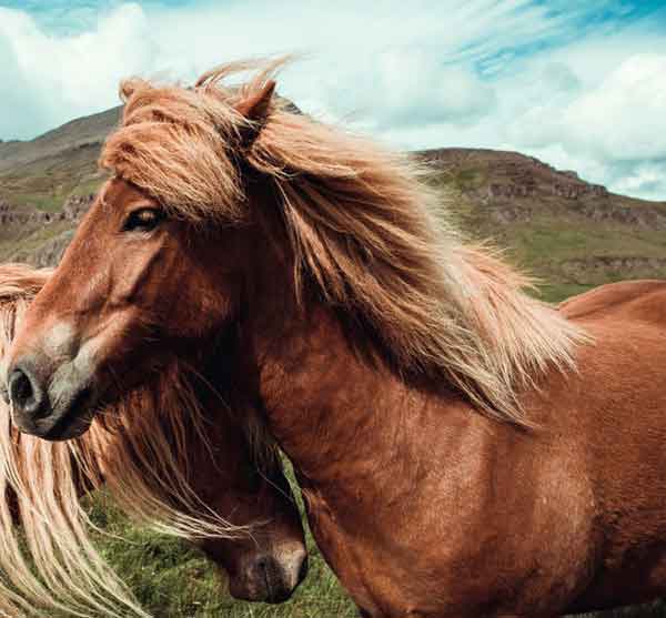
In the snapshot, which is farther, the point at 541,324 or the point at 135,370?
the point at 541,324

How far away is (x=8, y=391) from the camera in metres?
2.14

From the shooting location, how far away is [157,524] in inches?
119

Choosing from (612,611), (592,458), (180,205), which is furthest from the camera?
(612,611)

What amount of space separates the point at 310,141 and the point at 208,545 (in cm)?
195

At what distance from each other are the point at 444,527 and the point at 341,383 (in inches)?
24.9

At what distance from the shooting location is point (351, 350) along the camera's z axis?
263 centimetres

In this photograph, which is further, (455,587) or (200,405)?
(200,405)

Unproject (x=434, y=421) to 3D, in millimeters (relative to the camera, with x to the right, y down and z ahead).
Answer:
(388, 429, 2625)

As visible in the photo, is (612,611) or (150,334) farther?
(612,611)

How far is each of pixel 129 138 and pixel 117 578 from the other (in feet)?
6.82

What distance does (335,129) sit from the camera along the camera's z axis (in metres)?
2.56

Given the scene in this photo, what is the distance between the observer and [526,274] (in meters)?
3.69

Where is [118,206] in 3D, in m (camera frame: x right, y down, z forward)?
(-0.69, -0.33, 2.22)

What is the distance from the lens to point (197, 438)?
305 centimetres

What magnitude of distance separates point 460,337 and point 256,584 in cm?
149

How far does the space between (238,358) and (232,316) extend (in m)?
0.20

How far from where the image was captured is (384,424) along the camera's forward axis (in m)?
2.60

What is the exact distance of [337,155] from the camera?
2416 millimetres

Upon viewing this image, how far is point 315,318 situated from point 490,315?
2.40 feet

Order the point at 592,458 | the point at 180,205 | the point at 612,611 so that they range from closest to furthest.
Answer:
the point at 180,205 → the point at 592,458 → the point at 612,611

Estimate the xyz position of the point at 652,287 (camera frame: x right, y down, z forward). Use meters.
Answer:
(1.90, -0.13, 4.09)

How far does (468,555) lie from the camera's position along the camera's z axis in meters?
2.43
